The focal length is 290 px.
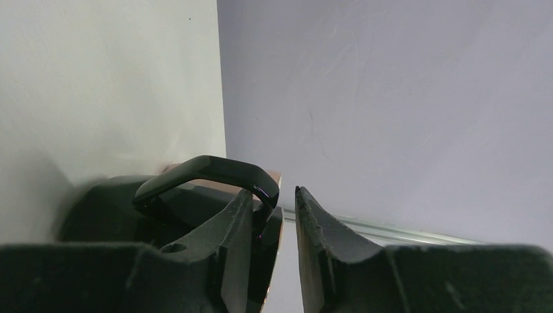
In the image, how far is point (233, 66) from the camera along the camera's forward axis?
46.3 centimetres

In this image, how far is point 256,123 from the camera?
1.783ft

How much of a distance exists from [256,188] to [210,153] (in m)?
0.309

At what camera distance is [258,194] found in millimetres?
131

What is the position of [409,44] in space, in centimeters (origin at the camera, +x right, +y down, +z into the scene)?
(17.9, -15.1, 39.0)

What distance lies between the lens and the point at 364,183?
2.025 ft

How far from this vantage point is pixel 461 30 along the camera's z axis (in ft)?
1.198

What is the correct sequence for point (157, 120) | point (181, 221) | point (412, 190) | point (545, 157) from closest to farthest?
1. point (181, 221)
2. point (157, 120)
3. point (545, 157)
4. point (412, 190)

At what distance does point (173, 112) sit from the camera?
27.3cm

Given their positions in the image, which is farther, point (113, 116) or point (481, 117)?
point (481, 117)

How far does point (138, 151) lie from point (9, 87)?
11.0 centimetres

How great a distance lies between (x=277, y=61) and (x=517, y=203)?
22.15 inches

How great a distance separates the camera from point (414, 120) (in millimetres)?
477

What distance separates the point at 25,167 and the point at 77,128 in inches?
1.34

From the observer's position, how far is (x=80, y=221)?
15.8 centimetres

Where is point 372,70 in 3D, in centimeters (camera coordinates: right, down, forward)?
(14.1, -12.7, 42.7)

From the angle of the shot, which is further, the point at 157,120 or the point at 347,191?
the point at 347,191

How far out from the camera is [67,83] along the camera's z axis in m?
0.143

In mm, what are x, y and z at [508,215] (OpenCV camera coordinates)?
(498, 126, 615)

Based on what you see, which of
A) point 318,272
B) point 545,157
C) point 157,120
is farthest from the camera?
point 545,157

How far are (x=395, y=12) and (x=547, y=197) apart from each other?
49.6cm

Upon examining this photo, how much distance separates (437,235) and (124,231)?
0.758m
